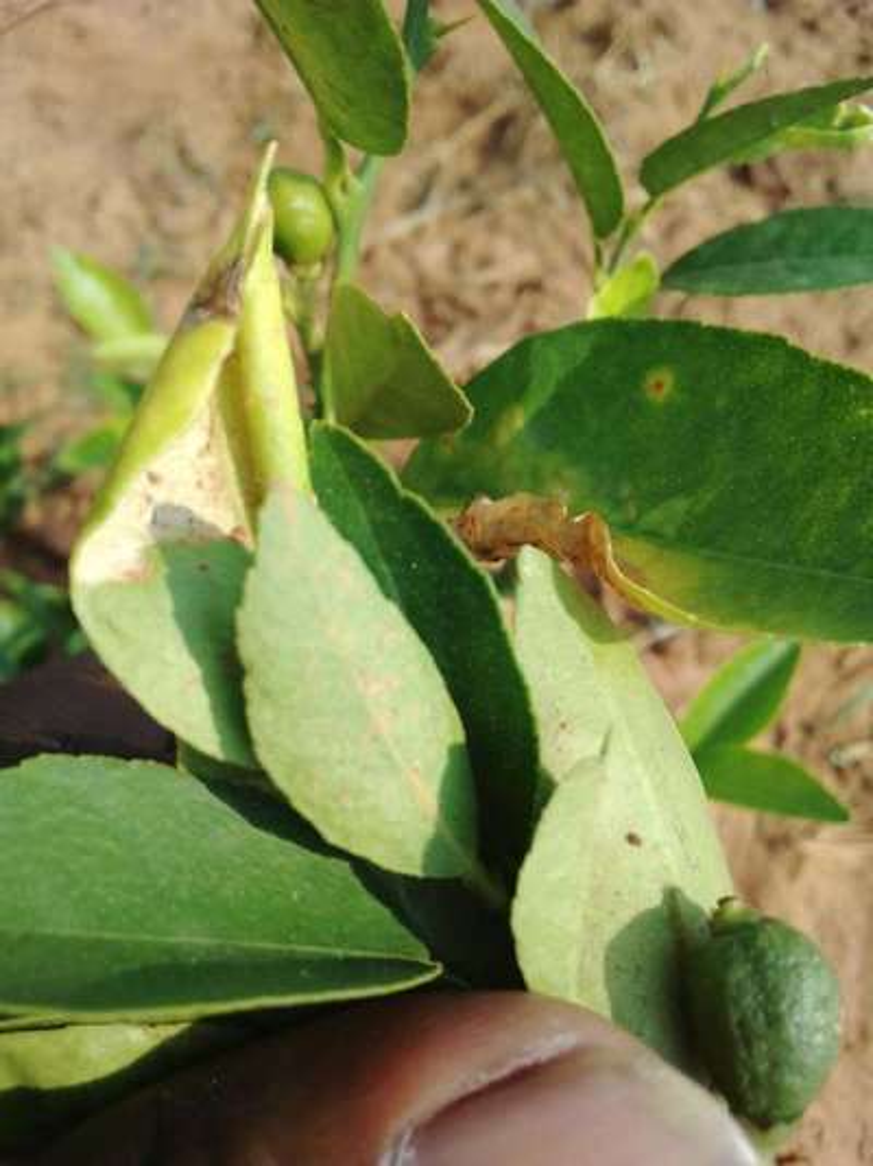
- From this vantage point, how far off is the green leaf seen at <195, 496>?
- about 14.5 cm
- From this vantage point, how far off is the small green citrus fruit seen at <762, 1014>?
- about 14.8 cm
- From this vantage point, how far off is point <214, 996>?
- about 13.6 cm
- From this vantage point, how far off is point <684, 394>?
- about 16.5 cm
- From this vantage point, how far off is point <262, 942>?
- about 14.3 cm
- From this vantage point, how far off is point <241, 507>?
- about 14.8 cm
